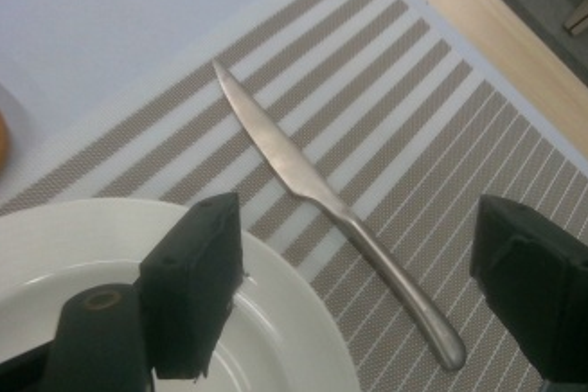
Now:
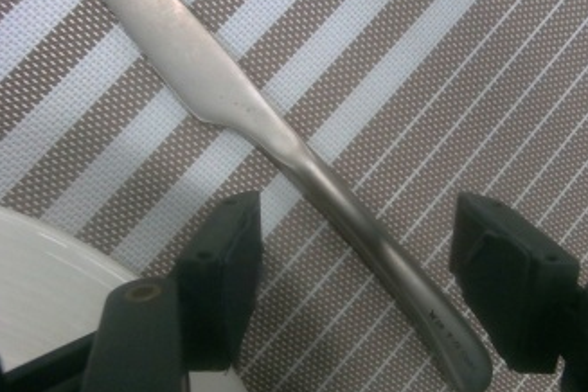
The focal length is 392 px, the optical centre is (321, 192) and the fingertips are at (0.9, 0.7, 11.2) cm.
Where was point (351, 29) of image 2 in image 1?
[373, 149]
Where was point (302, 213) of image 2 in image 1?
[347, 249]
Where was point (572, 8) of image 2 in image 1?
[502, 119]
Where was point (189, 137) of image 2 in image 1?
[284, 206]
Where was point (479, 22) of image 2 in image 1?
[445, 139]
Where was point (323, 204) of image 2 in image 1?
[359, 244]
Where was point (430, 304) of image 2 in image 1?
[424, 308]
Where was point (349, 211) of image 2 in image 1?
[374, 247]
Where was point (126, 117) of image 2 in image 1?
[249, 196]
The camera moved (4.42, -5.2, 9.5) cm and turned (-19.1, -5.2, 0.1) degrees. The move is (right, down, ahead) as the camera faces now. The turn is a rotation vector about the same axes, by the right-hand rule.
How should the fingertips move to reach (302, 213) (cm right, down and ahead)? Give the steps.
Same point in image 1: (347, 249)
Lens distortion: small
With the camera's turn undone = (347, 249) rotated by (19.1, 5.2, -0.1) degrees = (384, 117)
Shift in y = 117 - 213 = -96 px
Pixels from centre = 117 - 192 = -75 px
Depth = (focal length * move down - pixels from centre * move ahead) / shift = (392 * (-5.2) - (-75) * 9.5) / (-96) = (-2038.4 - (-712.5)) / (-96) = -1325.9 / (-96) = 13.8 cm
Right of the camera = (x - centre x) * depth / focal length = (302 - 321) * 13.8 / 392 = -0.7 cm
Down from the camera = (y - centre y) * depth / focal length = (213 - 192) * 13.8 / 392 = 0.7 cm
From the fingertips = (right, down, depth) - fingertips = (-0.7, 0.7, 13.8) - (0.9, 0.7, 11.2) = (-1.6, 0.0, 2.6) cm
If I closed now, would that point be between the fingertips? no
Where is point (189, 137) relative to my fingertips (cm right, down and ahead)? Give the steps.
Same point in image 1: (284, 206)
Lens distortion: small
With the camera's turn undone = (284, 206) rotated by (19.1, 5.2, -0.1) degrees = (319, 72)
Shift in x = 319 - 189 = 130 px
Pixels from centre = 319 - 321 = -2 px
Depth = (focal length * move right - pixels from centre * move ahead) / shift = (392 * 4.42 - (-2) * 9.5) / 130 = (1732.64 - (-19)) / 130 = 1751.64 / 130 = 13.5 cm
Right of the camera = (x - centre x) * depth / focal length = (189 - 321) * 13.5 / 392 = -4.5 cm
Down from the camera = (y - centre y) * depth / focal length = (137 - 192) * 13.5 / 392 = -1.9 cm
From the fingertips = (right, down, depth) - fingertips = (-4.5, -1.9, 13.5) - (0.9, 0.7, 11.2) = (-5.4, -2.6, 2.3) cm
If I closed now, would that point be between the fingertips? no
